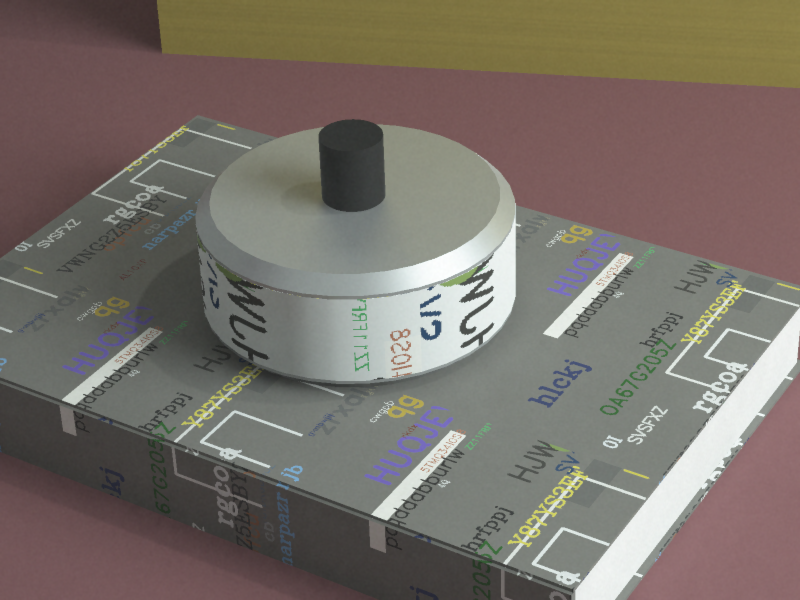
Prompt: What is the distance between the camera and the can at pixel (359, 267)? Report lengths in centimeters. A rough figure will do.
Response: The camera is 53 centimeters from the can at pixel (359, 267).

Prompt: farther from camera: the cap at pixel (352, 165) than the point at (161, 30)? Reply YES or NO.
Response: NO

Prompt: Now determine: the point at (629, 507) or the point at (541, 158), which is farther from the camera?
Response: The point at (541, 158), it's more distant.

Prompt: Give me the depth of the point at (228, 510). Report lengths in centimeters. A rough figure will do.
Response: Close to 53 centimeters.

Prompt: Farther one, the point at (504, 553) or the point at (322, 113)?
Response: The point at (322, 113), it's more distant.

Prompt: What depth would a depth sensor at the camera report for the point at (546, 250)? Report lengths in centimeters. A rough figure will do.
Response: Somewhere near 60 centimeters.

